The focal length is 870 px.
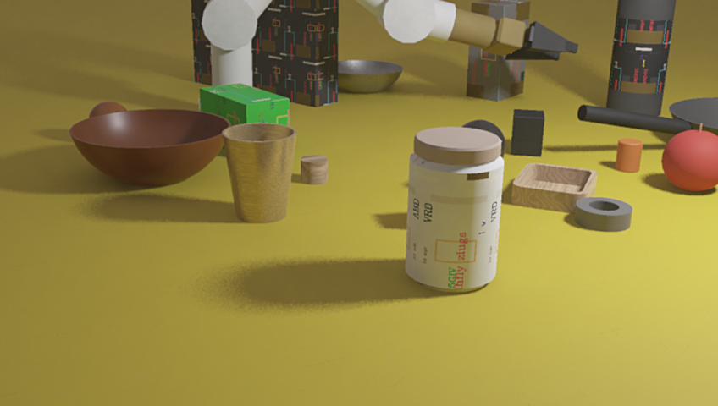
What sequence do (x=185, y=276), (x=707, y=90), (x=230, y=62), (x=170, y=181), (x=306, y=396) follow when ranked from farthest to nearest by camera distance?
(x=707, y=90) > (x=230, y=62) > (x=170, y=181) > (x=185, y=276) > (x=306, y=396)

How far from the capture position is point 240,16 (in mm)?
1259

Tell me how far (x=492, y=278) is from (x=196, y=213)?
34.4 cm

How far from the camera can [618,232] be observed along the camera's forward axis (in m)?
0.911

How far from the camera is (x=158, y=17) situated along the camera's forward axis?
2458 millimetres

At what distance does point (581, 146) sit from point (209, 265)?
0.631m

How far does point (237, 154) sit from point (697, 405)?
1.630 ft

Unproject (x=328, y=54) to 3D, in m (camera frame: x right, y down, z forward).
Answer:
(-0.051, -0.244, 1.424)

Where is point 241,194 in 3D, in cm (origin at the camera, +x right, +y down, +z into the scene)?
(-12.2, -0.9, 90.7)

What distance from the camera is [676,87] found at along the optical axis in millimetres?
1638

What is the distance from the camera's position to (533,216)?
0.954m

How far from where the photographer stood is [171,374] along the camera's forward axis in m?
0.625

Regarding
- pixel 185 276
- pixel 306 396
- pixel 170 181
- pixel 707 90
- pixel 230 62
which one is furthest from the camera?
pixel 707 90

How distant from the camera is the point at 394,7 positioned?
1268mm

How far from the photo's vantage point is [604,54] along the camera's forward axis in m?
1.982

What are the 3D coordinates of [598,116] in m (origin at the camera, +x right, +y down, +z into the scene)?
(0.314, -0.114, 1.139)

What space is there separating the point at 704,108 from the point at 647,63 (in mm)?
113

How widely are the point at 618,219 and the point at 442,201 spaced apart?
0.872 feet

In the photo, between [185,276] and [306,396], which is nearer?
[306,396]

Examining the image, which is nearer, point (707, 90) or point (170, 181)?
point (170, 181)

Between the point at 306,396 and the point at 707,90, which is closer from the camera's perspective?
the point at 306,396

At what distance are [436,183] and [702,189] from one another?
1.494ft

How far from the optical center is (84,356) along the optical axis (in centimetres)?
64.7
